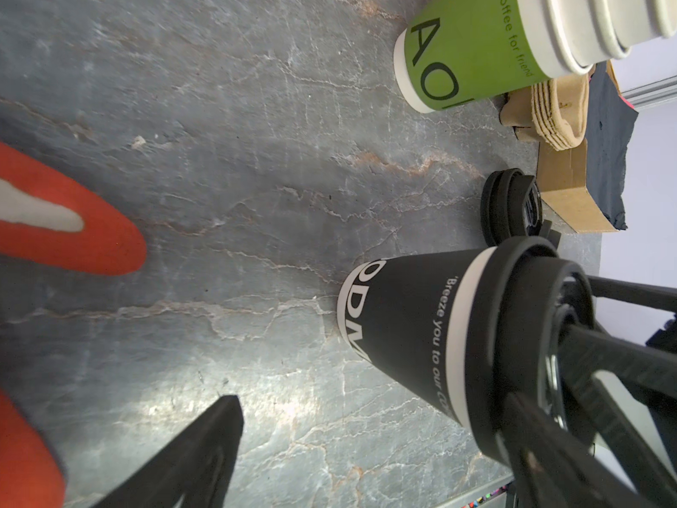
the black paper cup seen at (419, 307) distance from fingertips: 44 millimeters
